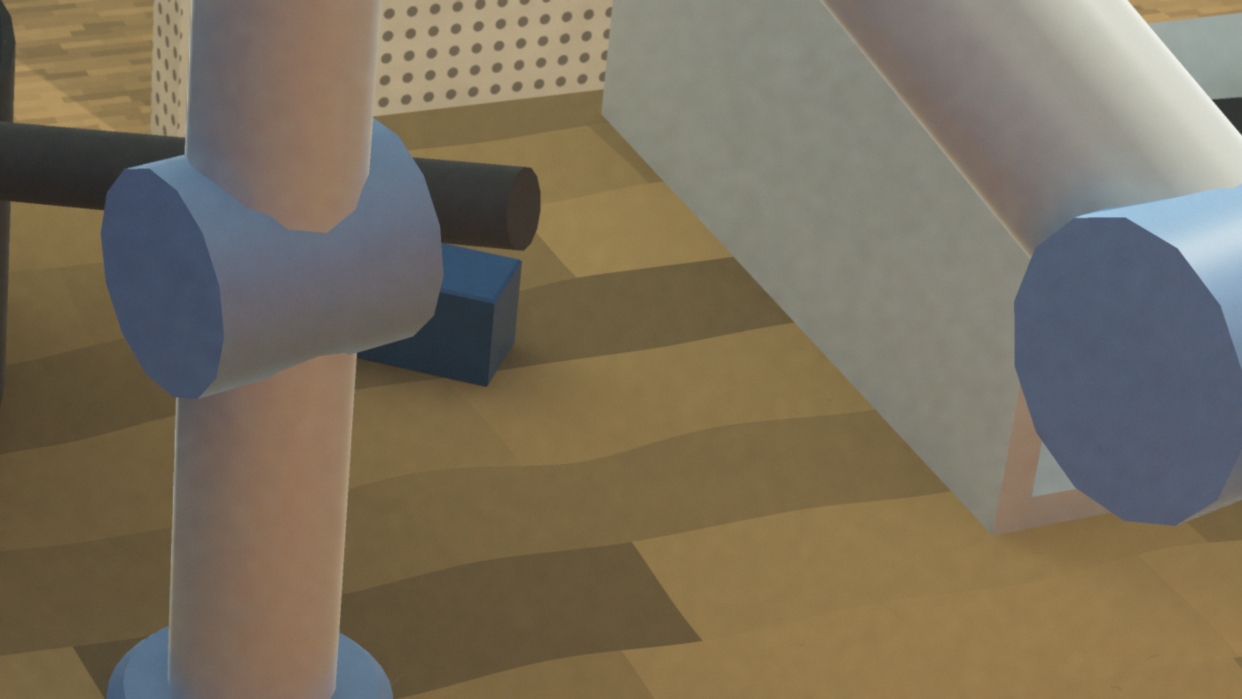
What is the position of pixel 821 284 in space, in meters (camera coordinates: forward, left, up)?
(1.060, -0.064, 0.021)

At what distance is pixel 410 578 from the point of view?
0.933 meters

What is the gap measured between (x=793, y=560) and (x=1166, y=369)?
41.7 cm

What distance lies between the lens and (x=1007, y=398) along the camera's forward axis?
0.963 metres

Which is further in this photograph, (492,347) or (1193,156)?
(492,347)

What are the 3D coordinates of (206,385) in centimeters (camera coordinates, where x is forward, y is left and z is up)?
(74.2, 9.3, -0.8)

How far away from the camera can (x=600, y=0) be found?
2.519 metres

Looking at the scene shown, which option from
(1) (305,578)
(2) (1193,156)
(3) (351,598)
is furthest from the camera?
(3) (351,598)

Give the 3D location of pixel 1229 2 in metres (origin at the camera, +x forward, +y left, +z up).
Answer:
(2.897, -0.535, 0.305)

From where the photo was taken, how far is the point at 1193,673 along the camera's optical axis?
93.0 centimetres

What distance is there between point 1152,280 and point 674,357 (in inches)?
20.16

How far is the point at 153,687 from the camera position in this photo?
32.32 inches

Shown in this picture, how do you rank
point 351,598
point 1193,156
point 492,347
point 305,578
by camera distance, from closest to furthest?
point 1193,156 < point 305,578 < point 351,598 < point 492,347

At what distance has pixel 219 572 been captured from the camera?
0.786 meters

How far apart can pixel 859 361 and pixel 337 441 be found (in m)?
0.301

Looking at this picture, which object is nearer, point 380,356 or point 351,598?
point 351,598

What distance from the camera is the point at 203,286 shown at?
0.731 meters

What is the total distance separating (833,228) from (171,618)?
0.314 meters

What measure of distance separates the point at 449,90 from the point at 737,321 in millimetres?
1447

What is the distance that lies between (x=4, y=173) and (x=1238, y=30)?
0.577m

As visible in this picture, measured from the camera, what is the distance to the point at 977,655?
927 mm

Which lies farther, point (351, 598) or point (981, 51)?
point (351, 598)

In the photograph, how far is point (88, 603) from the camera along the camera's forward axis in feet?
2.981
